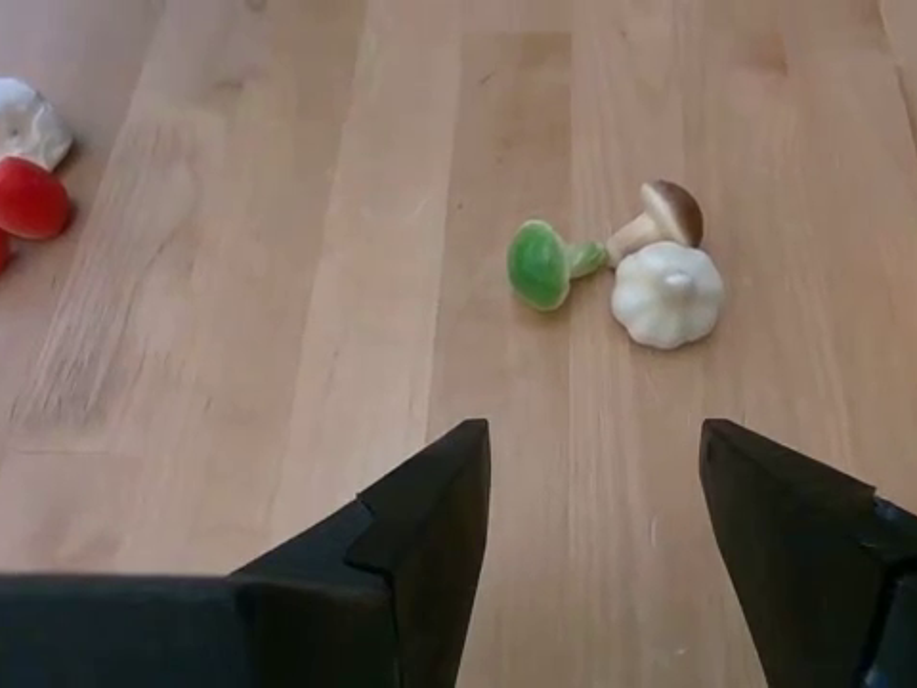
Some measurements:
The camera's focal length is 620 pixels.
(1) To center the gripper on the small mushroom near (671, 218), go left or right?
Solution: Right
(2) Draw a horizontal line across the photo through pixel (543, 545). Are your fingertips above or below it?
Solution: Above
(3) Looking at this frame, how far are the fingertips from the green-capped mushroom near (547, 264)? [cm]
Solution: 10.7 cm
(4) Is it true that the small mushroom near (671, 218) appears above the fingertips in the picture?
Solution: Yes
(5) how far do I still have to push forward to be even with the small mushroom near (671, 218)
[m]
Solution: 0.115 m
